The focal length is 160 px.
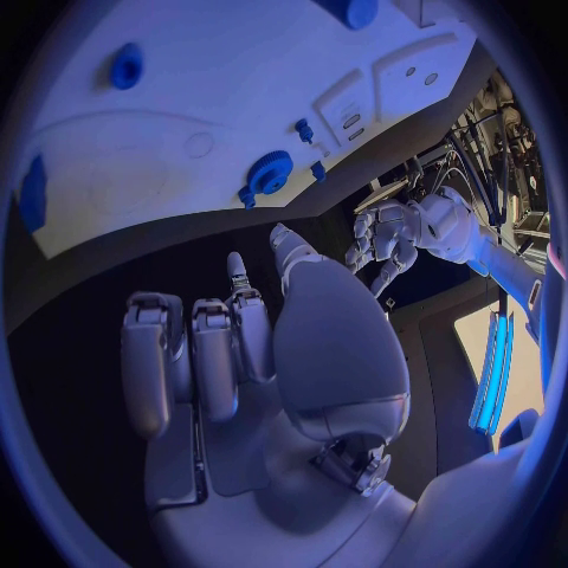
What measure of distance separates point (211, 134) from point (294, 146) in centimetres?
10.8

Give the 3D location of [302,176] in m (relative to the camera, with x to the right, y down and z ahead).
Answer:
(0.041, -0.154, 0.259)

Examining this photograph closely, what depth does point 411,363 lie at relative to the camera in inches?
58.13

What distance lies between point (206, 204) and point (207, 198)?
11 millimetres

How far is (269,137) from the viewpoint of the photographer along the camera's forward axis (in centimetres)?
13.6

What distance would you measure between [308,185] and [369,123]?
165mm

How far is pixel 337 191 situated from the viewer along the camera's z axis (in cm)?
48.1

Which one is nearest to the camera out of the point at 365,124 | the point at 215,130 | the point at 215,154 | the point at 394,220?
the point at 215,130

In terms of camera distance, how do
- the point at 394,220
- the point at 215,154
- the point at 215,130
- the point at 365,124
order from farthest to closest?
the point at 394,220 → the point at 365,124 → the point at 215,154 → the point at 215,130

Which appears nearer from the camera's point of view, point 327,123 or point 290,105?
point 290,105

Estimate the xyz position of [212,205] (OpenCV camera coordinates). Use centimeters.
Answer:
(-9.2, -8.7, 19.8)

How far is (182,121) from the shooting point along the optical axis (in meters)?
0.073

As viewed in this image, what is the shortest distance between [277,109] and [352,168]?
304 millimetres

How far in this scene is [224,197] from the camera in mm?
197

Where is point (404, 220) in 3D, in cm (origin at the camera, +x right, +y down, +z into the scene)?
(21.5, -8.8, 21.8)

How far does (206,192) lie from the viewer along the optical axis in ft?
0.543

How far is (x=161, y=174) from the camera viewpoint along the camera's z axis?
10.0 centimetres

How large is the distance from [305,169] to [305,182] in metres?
0.054

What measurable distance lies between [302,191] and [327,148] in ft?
0.486

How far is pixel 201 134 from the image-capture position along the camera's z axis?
0.092m

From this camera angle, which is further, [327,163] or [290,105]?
[327,163]

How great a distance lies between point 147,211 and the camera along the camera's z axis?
0.124 metres

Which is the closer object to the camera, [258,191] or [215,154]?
[215,154]
